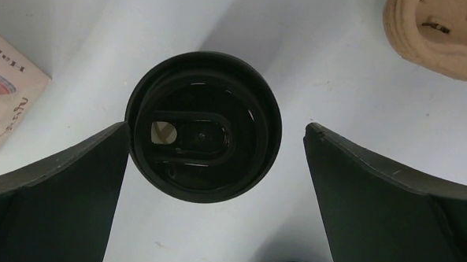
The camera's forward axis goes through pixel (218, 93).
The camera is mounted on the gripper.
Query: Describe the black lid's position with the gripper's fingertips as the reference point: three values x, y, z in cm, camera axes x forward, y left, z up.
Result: (1.1, -0.2, 1.1)
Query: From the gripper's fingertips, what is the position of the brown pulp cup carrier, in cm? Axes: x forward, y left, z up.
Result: (7.7, -15.5, 8.0)
